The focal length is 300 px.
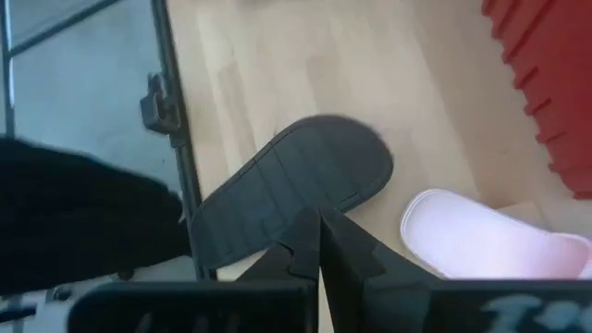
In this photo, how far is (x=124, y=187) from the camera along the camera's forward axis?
0.840 metres

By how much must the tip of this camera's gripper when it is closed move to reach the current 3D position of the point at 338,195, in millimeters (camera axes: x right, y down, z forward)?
(29, 9, 169)

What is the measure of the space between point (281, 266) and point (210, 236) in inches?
12.41

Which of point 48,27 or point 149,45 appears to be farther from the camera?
point 48,27

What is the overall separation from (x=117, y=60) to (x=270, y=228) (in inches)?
66.19

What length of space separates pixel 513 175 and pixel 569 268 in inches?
3.80

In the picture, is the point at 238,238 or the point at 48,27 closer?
the point at 238,238

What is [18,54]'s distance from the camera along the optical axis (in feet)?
6.134

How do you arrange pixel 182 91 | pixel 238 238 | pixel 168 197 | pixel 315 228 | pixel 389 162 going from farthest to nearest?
pixel 168 197
pixel 182 91
pixel 238 238
pixel 389 162
pixel 315 228

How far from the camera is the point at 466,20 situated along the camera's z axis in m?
0.345

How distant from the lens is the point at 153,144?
4.644 ft

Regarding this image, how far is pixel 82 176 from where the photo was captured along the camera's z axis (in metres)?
0.730

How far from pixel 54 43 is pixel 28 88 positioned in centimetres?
31.2

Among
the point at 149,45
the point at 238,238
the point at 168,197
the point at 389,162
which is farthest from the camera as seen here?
the point at 149,45

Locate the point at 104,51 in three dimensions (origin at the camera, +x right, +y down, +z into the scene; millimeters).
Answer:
(-1041, -624, 1625)

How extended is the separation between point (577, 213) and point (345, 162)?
0.230m

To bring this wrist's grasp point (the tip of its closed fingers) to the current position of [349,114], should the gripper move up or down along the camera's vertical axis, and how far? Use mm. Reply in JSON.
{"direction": "up", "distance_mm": 82}

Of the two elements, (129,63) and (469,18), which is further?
(129,63)

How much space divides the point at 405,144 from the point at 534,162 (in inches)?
4.96

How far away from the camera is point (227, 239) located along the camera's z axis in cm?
33.9

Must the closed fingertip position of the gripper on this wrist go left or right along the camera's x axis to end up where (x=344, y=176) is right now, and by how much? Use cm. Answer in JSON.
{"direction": "right", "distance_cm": 3.5}

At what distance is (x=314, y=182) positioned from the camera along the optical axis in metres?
0.289

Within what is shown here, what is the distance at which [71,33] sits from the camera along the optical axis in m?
1.735

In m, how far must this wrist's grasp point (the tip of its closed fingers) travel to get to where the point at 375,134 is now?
0.187

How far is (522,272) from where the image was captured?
26.6 centimetres

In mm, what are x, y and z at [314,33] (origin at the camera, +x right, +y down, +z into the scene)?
(26, -176, 400)

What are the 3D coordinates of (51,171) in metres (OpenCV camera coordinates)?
(-0.543, 0.013, 0.664)
